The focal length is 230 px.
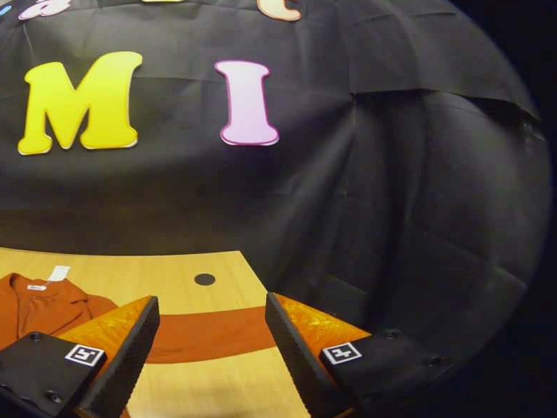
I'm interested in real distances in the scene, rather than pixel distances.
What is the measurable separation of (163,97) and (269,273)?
29.65 inches

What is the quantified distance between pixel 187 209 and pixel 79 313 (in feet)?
1.411

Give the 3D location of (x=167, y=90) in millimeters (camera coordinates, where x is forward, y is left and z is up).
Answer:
(471, 272, 359)

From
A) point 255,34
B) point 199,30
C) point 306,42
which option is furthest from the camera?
point 306,42

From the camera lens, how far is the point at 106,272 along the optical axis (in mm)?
439

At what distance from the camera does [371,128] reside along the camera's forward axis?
73.4 cm

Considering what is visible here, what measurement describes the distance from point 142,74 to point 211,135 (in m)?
0.283

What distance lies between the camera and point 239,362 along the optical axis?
0.934 ft

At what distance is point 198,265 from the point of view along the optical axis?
0.579m

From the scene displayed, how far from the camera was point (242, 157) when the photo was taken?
0.635 m

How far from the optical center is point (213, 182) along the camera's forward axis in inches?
24.33

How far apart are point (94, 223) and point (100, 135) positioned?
28.9 cm

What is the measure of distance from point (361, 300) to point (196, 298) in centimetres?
65.3

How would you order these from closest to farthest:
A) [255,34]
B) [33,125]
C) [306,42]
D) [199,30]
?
[33,125]
[199,30]
[255,34]
[306,42]

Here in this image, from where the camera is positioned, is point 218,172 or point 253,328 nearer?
point 253,328

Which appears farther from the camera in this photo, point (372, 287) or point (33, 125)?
point (372, 287)

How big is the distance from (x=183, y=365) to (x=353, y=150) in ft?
2.826

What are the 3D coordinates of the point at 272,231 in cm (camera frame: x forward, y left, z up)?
(77.1, 1.7, -8.4)

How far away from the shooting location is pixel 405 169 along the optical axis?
0.667 metres

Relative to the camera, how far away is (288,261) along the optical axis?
0.848 m

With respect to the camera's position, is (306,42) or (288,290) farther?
(288,290)

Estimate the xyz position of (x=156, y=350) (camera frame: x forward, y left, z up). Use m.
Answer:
(0.270, 0.176, -0.274)

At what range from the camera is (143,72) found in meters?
0.421
